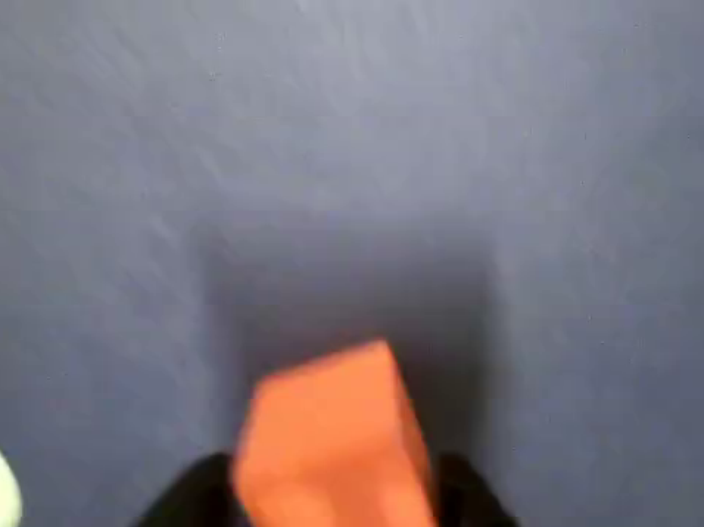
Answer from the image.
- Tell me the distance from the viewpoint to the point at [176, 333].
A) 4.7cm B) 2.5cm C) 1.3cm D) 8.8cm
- D) 8.8cm
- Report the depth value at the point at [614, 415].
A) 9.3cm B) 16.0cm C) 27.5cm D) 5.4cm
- A) 9.3cm
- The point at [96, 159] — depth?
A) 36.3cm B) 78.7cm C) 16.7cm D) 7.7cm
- D) 7.7cm
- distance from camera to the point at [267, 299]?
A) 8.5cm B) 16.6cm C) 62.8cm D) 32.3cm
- A) 8.5cm
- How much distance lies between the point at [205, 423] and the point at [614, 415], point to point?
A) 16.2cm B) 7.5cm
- B) 7.5cm
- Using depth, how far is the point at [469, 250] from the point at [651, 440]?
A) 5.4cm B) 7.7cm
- A) 5.4cm
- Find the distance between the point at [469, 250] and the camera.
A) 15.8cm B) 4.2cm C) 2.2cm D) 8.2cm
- D) 8.2cm
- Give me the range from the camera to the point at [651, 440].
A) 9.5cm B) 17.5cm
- A) 9.5cm
